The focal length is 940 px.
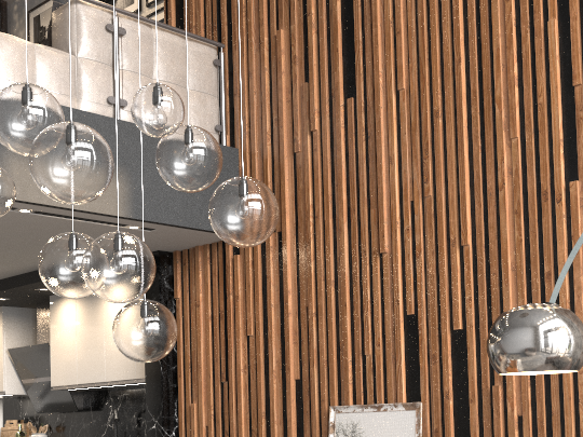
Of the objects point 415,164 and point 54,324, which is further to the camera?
point 54,324

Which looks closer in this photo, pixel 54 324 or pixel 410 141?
pixel 410 141

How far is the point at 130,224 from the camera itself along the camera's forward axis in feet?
20.3

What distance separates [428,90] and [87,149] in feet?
10.1

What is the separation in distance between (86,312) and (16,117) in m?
5.23

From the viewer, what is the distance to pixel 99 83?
612cm

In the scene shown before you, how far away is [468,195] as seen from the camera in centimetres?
518

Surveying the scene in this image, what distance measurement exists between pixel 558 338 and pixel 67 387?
614 cm

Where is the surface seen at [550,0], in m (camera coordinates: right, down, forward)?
(1.33, -1.11, 4.98)

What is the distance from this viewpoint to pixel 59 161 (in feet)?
9.08

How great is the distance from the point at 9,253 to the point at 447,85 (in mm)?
3484

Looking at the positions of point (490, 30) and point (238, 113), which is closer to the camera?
point (490, 30)

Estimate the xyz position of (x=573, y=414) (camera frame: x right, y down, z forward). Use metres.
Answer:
(1.40, 0.96, 4.51)

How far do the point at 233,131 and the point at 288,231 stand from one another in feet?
3.16

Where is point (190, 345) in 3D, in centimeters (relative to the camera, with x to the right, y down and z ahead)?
(-73, 92, 687)

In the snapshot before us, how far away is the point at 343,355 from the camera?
18.7ft

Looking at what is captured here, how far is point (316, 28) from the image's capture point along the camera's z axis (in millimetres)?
6285

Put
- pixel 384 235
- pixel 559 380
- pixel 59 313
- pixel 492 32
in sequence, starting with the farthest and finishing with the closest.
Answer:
pixel 59 313
pixel 384 235
pixel 492 32
pixel 559 380

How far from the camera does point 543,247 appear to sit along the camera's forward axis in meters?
4.77

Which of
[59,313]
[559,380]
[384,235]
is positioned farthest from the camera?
[59,313]

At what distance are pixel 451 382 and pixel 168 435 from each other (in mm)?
2542

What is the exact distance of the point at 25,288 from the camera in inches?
319

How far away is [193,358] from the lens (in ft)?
22.3
